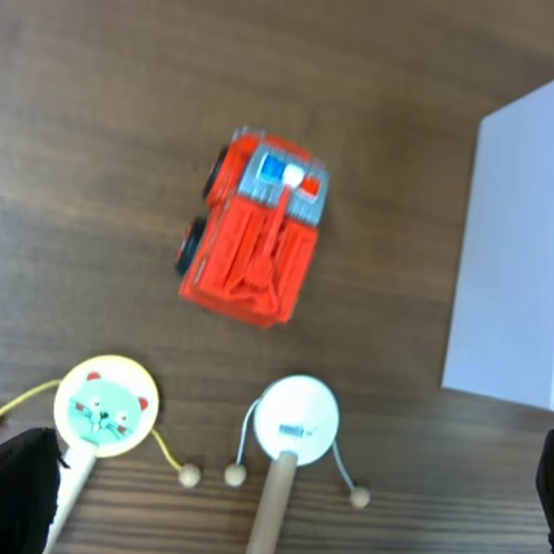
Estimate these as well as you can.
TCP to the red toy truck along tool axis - 13.5 cm
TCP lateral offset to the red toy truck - 2.4 cm to the left
